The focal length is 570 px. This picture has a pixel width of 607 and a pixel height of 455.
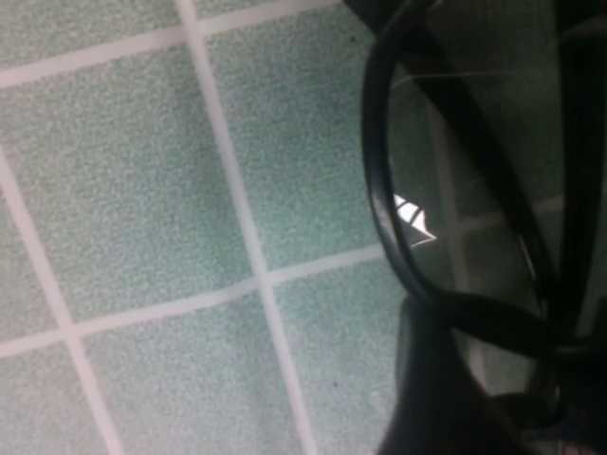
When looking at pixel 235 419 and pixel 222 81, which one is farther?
pixel 235 419

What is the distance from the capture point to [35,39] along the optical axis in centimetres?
9.9

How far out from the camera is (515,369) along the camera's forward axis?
0.402 feet

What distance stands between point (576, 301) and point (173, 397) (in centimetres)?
8.4

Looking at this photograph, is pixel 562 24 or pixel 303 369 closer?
pixel 562 24

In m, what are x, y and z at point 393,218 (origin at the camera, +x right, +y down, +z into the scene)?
(0.018, -0.004, 0.111)

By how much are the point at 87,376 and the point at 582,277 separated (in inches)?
3.97

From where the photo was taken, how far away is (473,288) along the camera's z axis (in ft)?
0.384

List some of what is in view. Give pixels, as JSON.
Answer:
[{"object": "glasses", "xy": [378, 203]}]

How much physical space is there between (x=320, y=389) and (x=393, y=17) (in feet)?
0.252

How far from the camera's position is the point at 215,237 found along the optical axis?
0.370ft

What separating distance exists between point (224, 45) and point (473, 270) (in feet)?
0.212

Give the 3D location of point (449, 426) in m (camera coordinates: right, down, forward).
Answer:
(0.019, 0.024, 0.074)

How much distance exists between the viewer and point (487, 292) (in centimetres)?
11.8

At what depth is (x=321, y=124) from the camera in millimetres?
109

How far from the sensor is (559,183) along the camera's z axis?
0.111 m

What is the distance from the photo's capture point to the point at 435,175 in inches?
4.32
